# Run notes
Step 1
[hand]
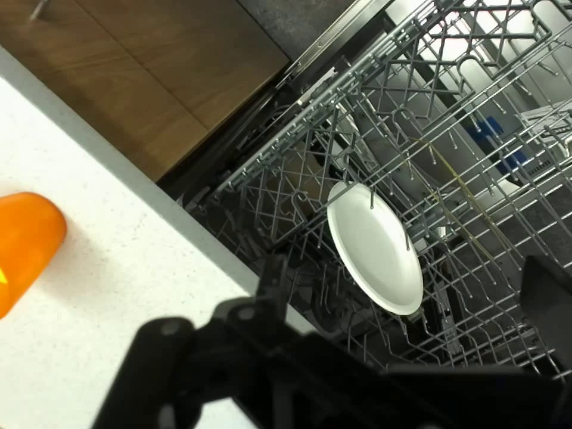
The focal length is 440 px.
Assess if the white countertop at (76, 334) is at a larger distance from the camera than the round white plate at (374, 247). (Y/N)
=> N
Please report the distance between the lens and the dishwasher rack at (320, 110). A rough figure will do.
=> Its depth is about 43 centimeters.
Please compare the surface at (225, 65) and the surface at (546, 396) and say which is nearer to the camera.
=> Looks like the surface at (546, 396).
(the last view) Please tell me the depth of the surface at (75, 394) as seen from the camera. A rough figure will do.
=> 46 centimeters, roughly.
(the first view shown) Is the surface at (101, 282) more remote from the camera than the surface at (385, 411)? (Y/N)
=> Y
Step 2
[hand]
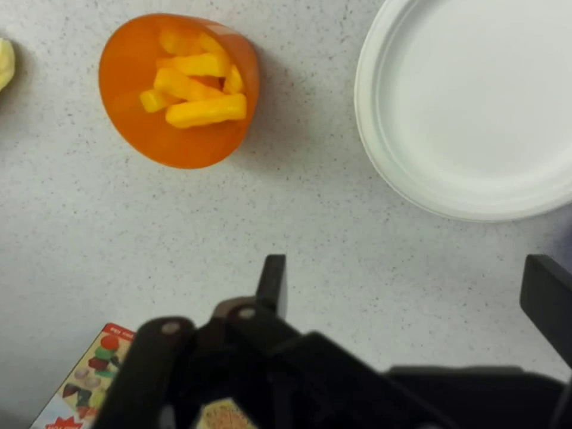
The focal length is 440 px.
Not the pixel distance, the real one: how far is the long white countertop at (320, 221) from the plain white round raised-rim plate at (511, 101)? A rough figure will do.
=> About 15 centimeters.
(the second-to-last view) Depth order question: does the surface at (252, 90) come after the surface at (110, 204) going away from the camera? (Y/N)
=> Y
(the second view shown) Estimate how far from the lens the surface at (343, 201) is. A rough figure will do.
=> The camera is 32 centimeters from the surface at (343, 201).
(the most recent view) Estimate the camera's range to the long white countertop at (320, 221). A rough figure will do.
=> It's roughly 34 centimeters from the lens.
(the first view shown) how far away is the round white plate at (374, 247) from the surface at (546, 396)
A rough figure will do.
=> Roughly 45 centimeters.
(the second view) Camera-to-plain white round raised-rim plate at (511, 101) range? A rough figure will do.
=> 27 centimeters or so.
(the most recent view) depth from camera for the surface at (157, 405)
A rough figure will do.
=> Roughly 9 centimeters.
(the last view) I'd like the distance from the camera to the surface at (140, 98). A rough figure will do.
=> 25 centimeters from the camera.
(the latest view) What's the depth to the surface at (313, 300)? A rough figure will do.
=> Close to 38 centimeters.
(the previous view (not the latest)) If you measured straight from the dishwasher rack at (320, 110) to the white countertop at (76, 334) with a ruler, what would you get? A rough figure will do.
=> About 31 centimeters, straight-line.
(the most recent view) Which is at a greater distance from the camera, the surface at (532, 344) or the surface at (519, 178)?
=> the surface at (532, 344)
